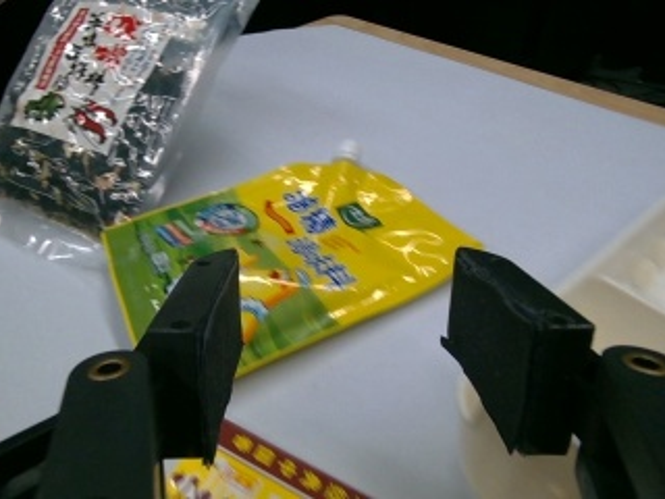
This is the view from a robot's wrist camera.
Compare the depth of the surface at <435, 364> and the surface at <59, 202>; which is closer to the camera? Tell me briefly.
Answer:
The surface at <435, 364>, it seems.
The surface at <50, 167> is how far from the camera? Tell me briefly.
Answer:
32.0 cm.
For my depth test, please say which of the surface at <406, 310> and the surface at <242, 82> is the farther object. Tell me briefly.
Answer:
The surface at <242, 82>.
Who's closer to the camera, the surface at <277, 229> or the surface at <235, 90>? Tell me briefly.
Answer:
The surface at <277, 229>, by the look of it.
